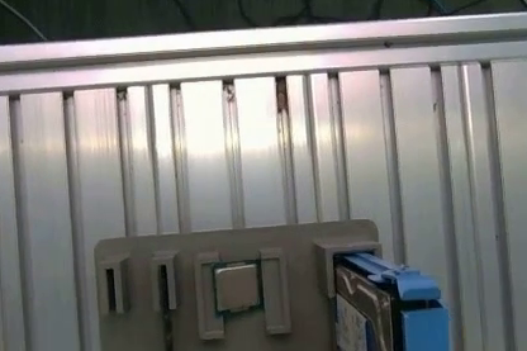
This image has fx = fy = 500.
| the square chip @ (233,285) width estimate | 3.1 centimetres |
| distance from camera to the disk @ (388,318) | 22.5 centimetres |
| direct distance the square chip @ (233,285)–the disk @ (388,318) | 15.1 centimetres |
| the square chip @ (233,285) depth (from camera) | 35.6 centimetres |
